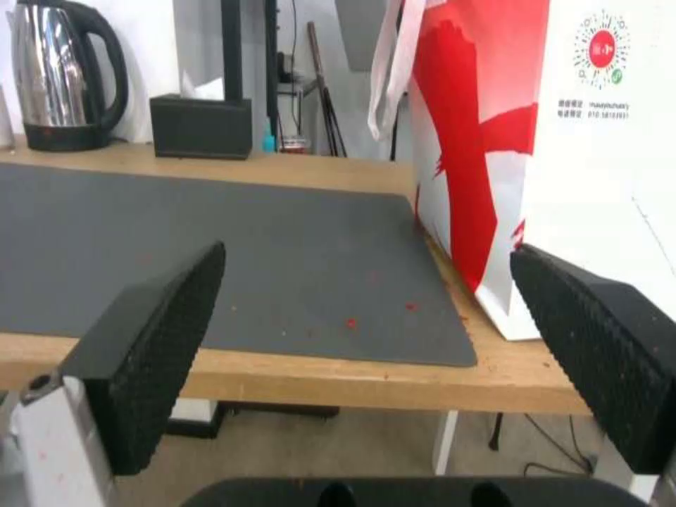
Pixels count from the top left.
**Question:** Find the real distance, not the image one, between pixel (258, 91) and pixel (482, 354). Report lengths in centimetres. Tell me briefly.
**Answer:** As the crow flies, pixel (258, 91) to pixel (482, 354) is 124 centimetres.

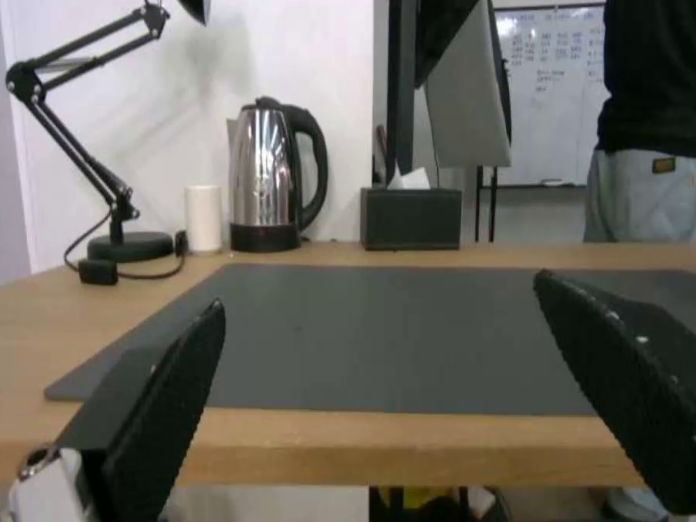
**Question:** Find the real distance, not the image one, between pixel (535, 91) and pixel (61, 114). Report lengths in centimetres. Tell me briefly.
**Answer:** As the crow flies, pixel (535, 91) to pixel (61, 114) is 268 centimetres.

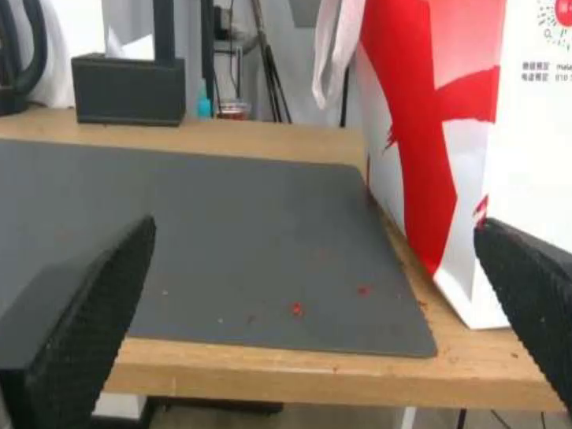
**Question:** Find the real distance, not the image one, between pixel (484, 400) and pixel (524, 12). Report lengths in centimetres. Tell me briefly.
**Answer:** As the crow flies, pixel (484, 400) to pixel (524, 12) is 21 centimetres.

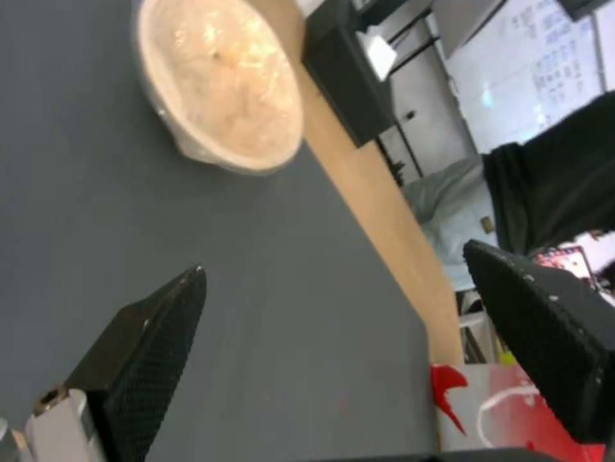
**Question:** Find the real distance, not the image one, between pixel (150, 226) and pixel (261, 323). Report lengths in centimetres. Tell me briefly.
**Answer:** As the crow flies, pixel (150, 226) to pixel (261, 323) is 14 centimetres.

